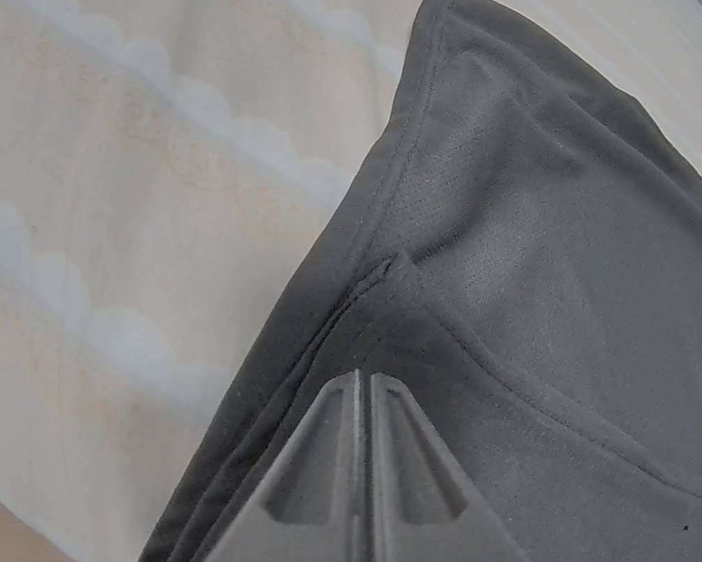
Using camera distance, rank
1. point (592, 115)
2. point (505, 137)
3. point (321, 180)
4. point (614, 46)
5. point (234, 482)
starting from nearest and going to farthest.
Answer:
point (234, 482)
point (321, 180)
point (505, 137)
point (592, 115)
point (614, 46)

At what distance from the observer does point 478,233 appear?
5.32 inches

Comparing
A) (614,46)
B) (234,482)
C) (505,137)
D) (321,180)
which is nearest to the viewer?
(234,482)

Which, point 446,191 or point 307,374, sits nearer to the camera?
point 307,374

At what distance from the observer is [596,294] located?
150mm

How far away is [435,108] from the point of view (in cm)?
13.7

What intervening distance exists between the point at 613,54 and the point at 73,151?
36.4 cm

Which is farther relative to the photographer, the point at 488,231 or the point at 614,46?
the point at 614,46

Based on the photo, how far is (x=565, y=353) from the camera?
139 millimetres

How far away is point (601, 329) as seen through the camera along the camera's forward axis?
148 mm

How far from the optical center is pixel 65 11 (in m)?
0.099

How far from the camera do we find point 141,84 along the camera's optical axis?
0.107m

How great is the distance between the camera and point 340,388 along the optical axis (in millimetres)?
89

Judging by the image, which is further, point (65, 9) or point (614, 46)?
point (614, 46)

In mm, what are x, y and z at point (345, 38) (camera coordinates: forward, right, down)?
(137, -3, -106)

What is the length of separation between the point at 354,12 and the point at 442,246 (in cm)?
11.9

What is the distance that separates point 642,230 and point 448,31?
0.153 meters

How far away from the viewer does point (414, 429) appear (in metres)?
0.075

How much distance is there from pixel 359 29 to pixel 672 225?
0.218m

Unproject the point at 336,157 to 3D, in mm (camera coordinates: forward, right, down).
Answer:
(127, -6, -45)

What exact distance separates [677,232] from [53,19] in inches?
13.61

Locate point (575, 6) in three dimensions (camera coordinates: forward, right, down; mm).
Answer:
(219, 196, -226)

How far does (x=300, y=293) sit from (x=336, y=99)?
0.254 feet
